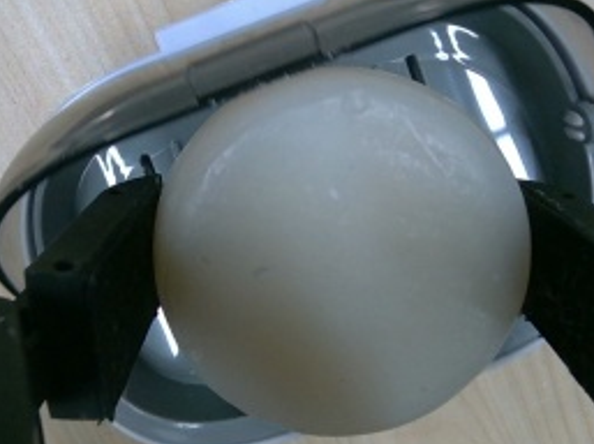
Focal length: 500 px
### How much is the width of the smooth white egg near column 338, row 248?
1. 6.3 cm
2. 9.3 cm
1.

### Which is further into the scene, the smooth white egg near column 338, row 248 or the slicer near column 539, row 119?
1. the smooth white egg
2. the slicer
2.

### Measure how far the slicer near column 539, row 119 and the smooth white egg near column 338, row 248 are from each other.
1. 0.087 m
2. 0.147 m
1.

